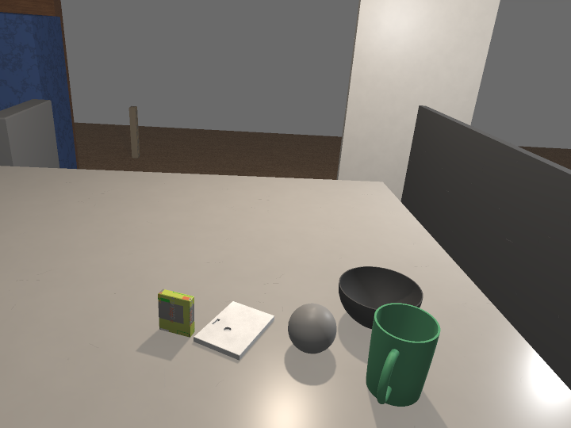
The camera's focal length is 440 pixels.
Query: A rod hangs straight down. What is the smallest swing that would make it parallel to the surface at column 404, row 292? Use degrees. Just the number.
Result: 24
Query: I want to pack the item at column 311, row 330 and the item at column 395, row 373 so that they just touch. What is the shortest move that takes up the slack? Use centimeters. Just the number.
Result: 5.1
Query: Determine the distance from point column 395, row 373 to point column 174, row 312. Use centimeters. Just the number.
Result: 30.1
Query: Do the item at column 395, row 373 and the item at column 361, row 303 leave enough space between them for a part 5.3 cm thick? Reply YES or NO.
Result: NO
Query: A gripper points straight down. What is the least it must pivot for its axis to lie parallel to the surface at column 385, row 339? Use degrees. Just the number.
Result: 1
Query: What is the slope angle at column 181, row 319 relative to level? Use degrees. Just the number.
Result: 90
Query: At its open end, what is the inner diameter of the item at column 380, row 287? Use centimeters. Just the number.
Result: 12.2
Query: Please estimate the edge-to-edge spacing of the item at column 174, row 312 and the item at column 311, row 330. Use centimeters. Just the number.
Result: 13.2
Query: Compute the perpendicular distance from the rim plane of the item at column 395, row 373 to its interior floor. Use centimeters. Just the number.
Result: 9.2
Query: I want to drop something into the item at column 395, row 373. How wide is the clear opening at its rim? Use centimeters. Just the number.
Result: 7.2
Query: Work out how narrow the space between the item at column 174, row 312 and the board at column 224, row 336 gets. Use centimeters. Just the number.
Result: 0.9
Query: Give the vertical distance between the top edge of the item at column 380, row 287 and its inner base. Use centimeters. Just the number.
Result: 5.7
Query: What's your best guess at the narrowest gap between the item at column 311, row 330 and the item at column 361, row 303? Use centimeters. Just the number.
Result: 3.5
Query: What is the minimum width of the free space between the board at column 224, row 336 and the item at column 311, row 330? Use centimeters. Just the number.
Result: 4.2
